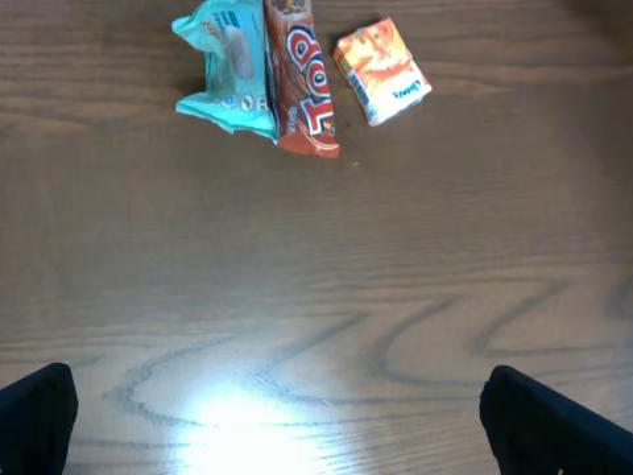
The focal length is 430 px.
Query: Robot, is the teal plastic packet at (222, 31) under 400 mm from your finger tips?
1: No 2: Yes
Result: 2
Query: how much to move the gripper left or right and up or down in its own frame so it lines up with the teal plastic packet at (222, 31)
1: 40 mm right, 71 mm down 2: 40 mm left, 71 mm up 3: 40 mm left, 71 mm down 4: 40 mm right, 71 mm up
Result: 2
